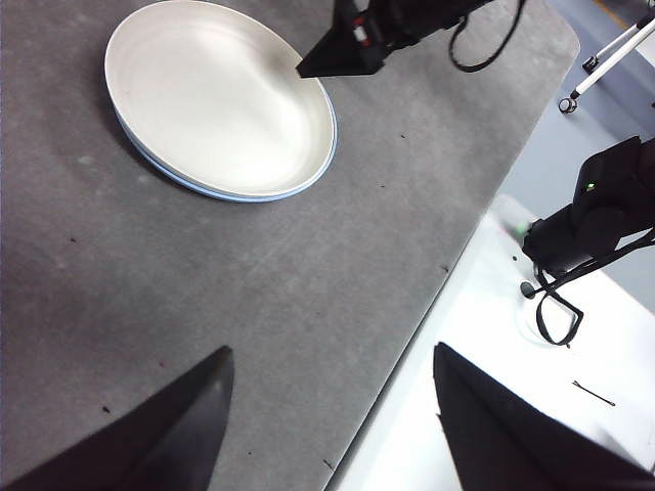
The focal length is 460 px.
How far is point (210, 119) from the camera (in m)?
0.42
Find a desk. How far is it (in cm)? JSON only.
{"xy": [206, 287], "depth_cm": 36.0}
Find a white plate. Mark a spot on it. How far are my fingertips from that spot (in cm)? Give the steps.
Where the fingertips would meet: at (338, 357), depth ≈ 12.3 cm
White plate: at (220, 97), depth ≈ 43.6 cm
Ahead = object depth − fingertip depth = 43.6 − 12.3 = 31.3 cm
Right of the fingertips ≈ -10.8 cm
Down from the fingertips ≈ -16.9 cm
Distance = √(ahead² + right² + down²) = √(31.3² + (-10.8)² + (-16.9)²) = 37.2 cm
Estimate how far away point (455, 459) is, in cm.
10.5
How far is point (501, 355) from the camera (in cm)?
45.1
